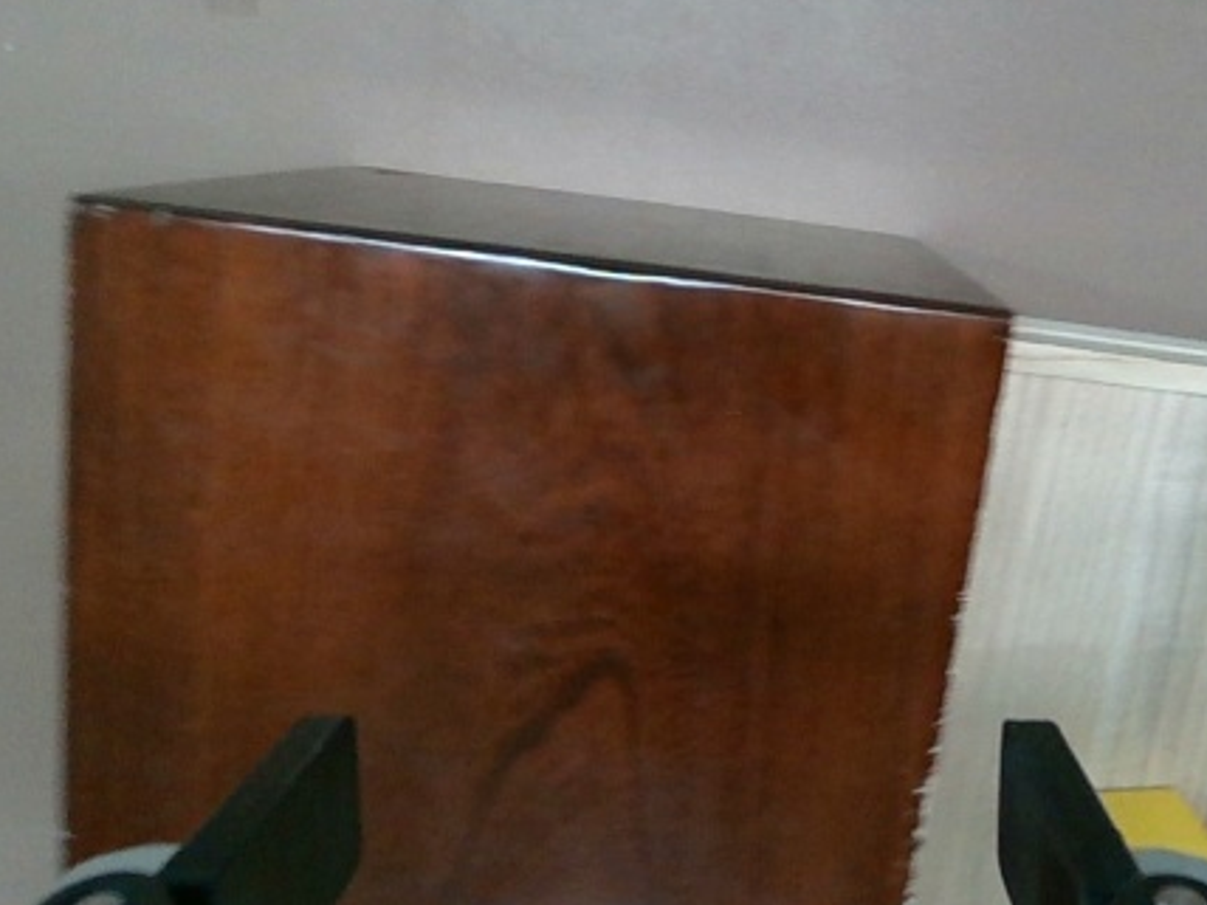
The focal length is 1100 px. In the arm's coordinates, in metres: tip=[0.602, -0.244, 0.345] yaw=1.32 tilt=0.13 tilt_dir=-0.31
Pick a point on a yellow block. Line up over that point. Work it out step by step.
Yellow block: pixel (1152, 816)
Where the gripper would land: (716, 449)
Gap right in the picture ~ 0.157 m
Gap up in the picture ~ -0.171 m
Picture right, in the arm's axes = (cos(yaw), sin(yaw)) = (cos(1.32), sin(1.32)) = (0.248, 0.969)
Picture up, in the arm's axes = (-sin(yaw), cos(yaw)) = (-0.969, 0.248)
Move = gap right * picture right + gap up * picture up = 0.157 * (0.248, 0.969) + (-0.171) * (-0.969, 0.248) = (0.205, 0.110) m
Target = tip + move = (0.602, -0.244) + (0.205, 0.110) = (0.807, -0.134) m
Distance to move = sqrt(0.205**2 + 0.110**2) = 0.233 m
Already lined up (within 0.02 m)? 0.233 >= 0.02, so no
